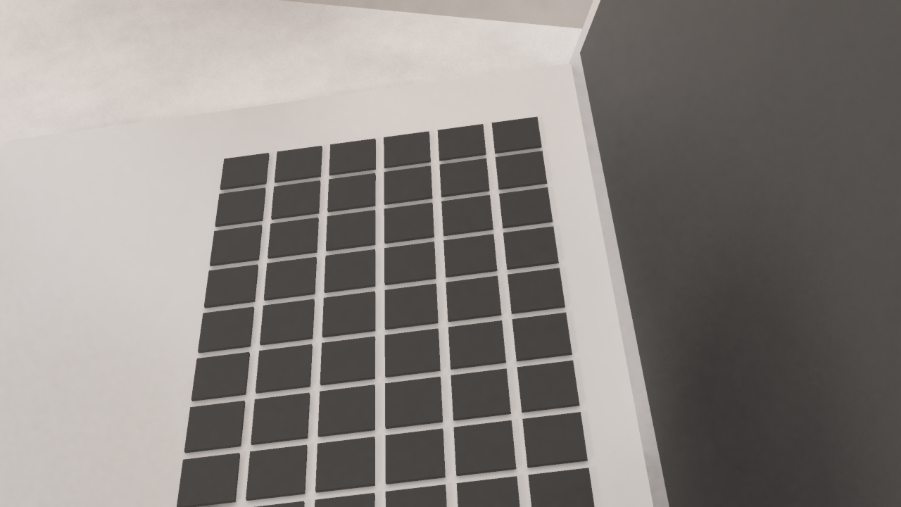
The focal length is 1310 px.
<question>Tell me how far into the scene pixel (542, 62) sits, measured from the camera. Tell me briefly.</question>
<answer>About 0.501 m from the camera.</answer>
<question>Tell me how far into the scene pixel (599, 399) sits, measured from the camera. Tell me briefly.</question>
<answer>About 0.362 m from the camera.</answer>
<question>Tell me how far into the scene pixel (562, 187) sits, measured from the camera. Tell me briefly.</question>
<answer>About 0.428 m from the camera.</answer>
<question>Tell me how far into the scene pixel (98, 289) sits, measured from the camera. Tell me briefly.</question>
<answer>About 0.423 m from the camera.</answer>
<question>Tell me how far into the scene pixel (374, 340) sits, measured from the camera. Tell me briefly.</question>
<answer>About 0.388 m from the camera.</answer>
